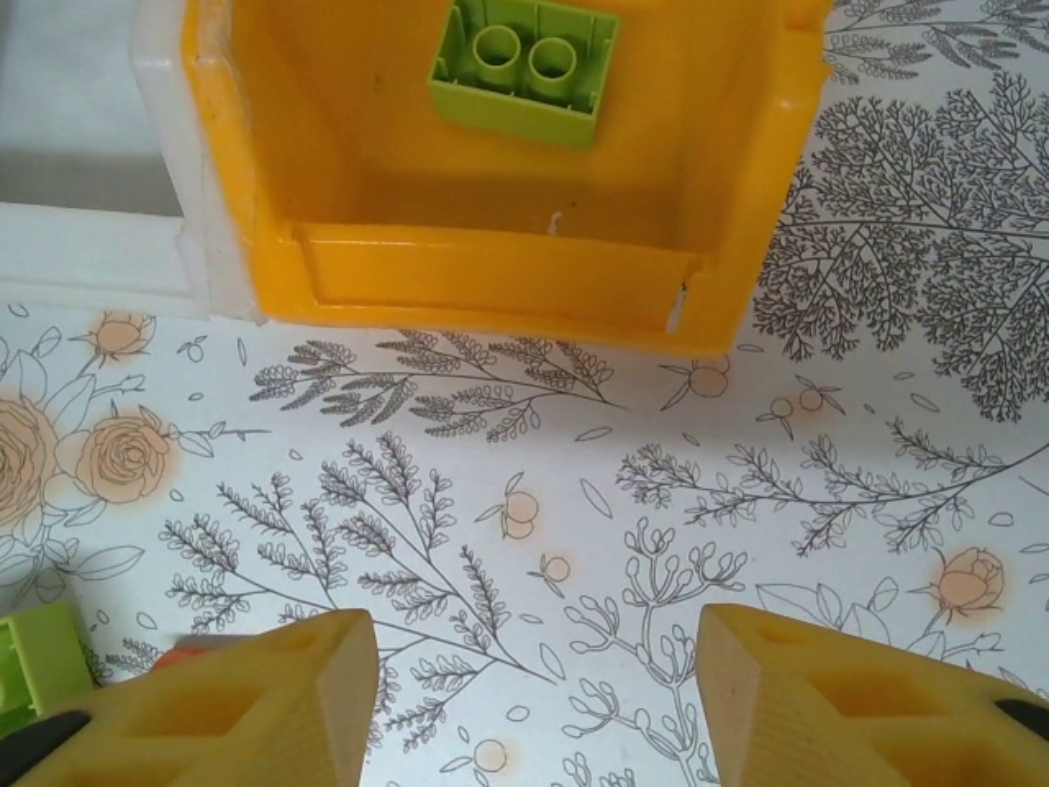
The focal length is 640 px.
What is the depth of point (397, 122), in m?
0.196
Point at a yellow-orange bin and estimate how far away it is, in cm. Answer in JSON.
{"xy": [381, 212], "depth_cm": 19.2}
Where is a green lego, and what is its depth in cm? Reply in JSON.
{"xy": [522, 64], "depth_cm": 18.0}
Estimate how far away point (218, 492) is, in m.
0.189
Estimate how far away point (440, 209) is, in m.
0.193
